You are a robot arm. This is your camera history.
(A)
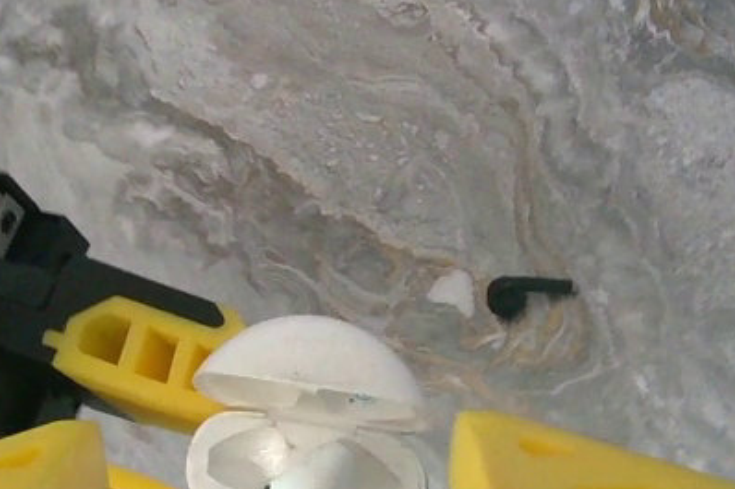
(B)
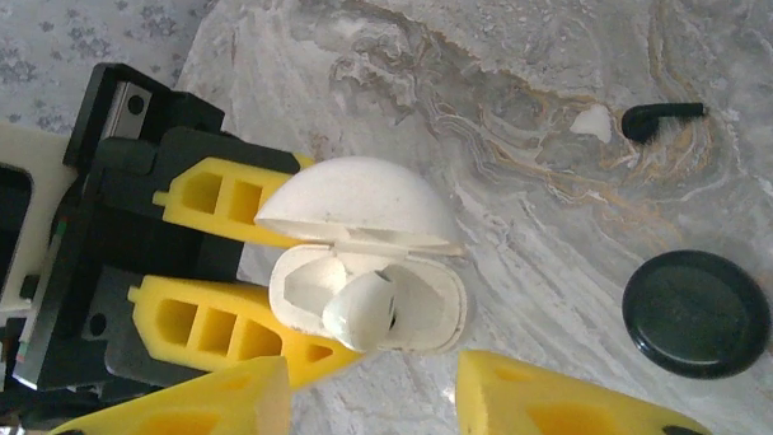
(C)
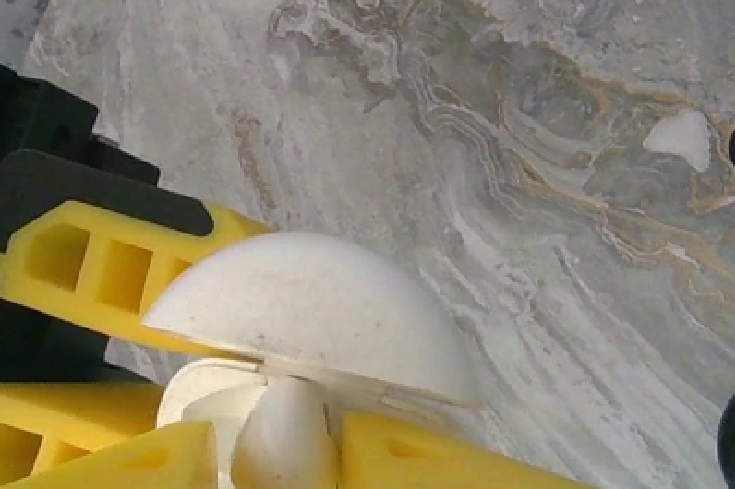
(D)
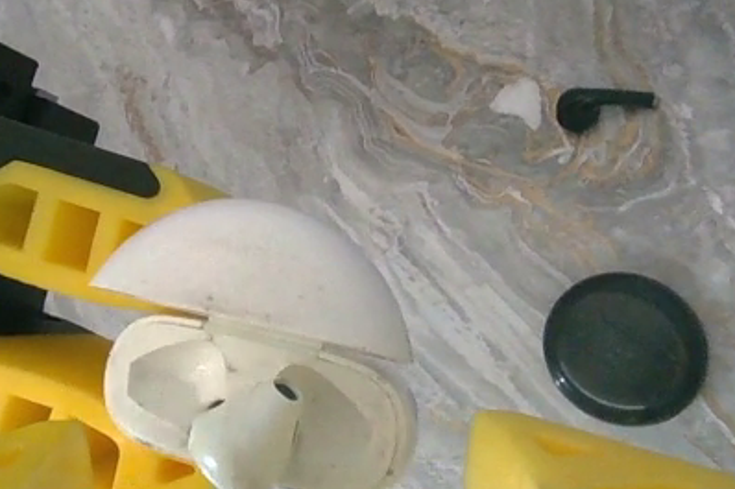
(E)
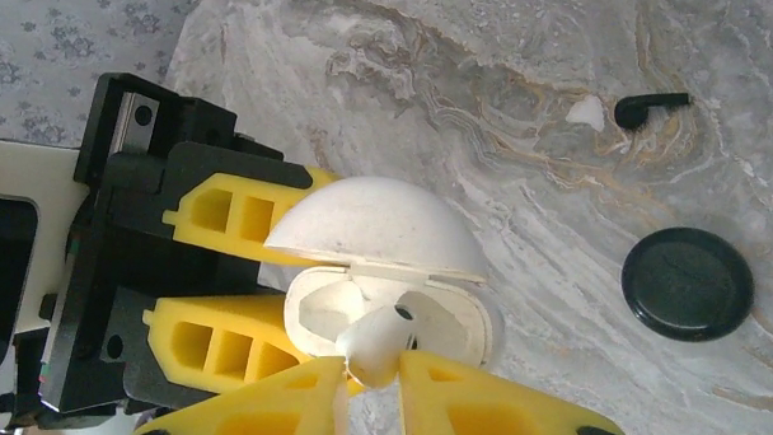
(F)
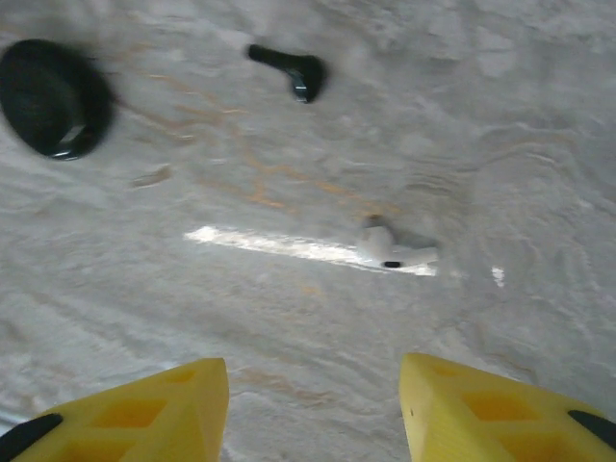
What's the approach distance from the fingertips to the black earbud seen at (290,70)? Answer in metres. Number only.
0.073

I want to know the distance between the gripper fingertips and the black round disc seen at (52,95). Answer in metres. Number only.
0.150

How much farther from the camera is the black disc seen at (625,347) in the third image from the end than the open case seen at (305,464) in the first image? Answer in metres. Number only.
0.092

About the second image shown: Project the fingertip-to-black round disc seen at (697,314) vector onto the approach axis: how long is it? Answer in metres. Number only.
0.078

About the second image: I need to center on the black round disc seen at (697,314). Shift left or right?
right

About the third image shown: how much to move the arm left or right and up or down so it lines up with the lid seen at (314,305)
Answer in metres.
right by 0.005, then up by 0.018

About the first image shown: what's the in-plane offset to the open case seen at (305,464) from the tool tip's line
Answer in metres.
right by 0.006, then down by 0.036

